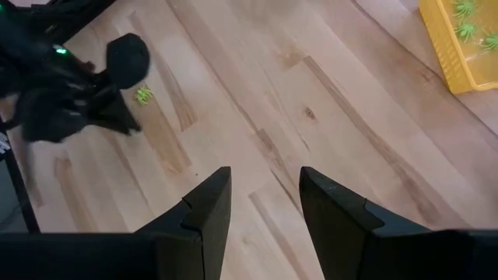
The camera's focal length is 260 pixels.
### Suppose the image is cut down the middle and the two halves trade places. Would the part of the yellow bin at <469, 81> then sit in the right-hand half?
No

### Which image direction, right or left, takes a centred tool toward the green spider at <144, 96>?
Left

### For a narrow frame that holds only half the photo, left or right, which half should go in so the part of the yellow bin at <469, 81> is excluded?
Left

### Suppose the lens faces north horizontally: is the green spider at <144, 96> more to the east or west of the image centre?
West

